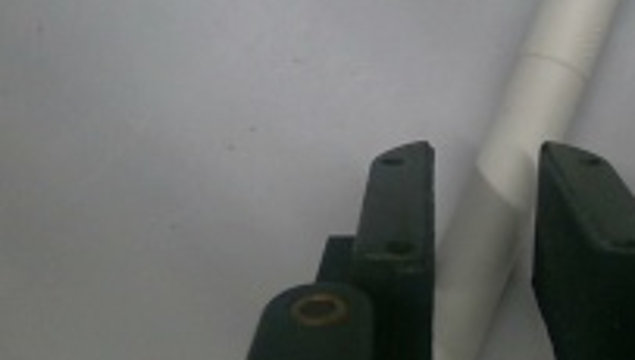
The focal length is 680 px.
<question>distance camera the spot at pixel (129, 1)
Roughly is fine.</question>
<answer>The spot at pixel (129, 1) sits about 15 cm away.</answer>
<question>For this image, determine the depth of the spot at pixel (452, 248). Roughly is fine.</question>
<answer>The spot at pixel (452, 248) sits about 10 cm away.</answer>
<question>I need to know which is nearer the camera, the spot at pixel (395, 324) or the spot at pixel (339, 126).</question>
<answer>The spot at pixel (395, 324).</answer>
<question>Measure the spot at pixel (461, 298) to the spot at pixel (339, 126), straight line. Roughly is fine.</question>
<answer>That's roughly 5 cm.</answer>
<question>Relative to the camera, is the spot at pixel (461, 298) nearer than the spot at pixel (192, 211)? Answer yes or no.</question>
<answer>Yes</answer>
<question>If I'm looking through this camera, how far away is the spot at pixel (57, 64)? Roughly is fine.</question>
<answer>15 cm or so.</answer>
